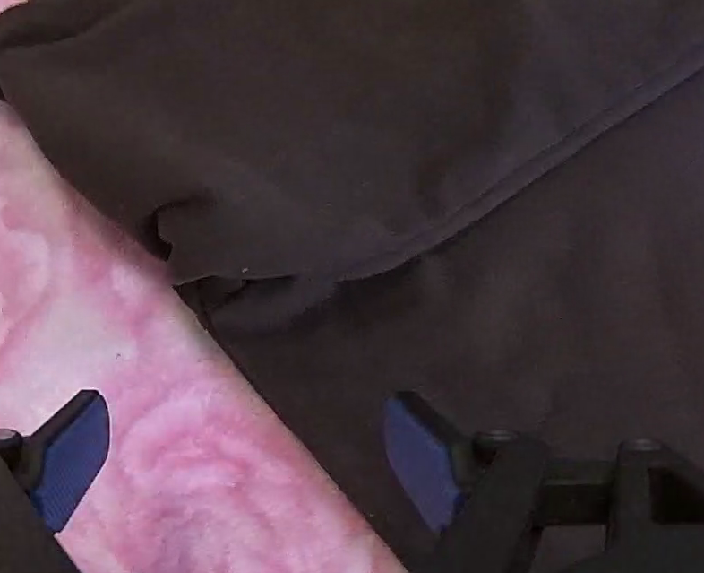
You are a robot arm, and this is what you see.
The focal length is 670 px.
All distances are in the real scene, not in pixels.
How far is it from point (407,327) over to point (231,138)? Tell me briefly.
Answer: Approximately 9.6 cm.
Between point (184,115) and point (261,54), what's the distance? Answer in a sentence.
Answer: I'd say 4.2 cm.
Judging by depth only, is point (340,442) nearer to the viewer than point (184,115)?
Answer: Yes.
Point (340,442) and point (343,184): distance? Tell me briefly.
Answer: Approximately 8.9 cm.
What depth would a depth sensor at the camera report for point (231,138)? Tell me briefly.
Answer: Close to 24.0 cm.
